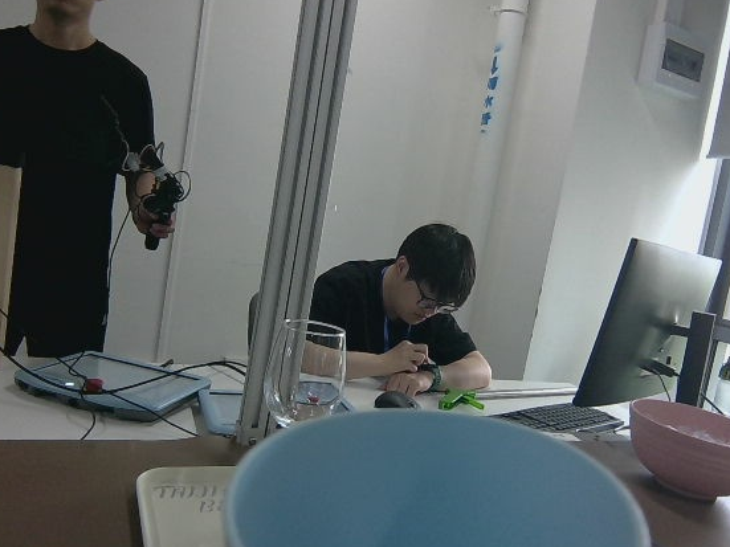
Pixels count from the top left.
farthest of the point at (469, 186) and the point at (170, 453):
the point at (469, 186)
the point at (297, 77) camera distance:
28.8 inches
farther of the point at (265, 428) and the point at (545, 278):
the point at (545, 278)
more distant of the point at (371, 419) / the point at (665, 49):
the point at (665, 49)
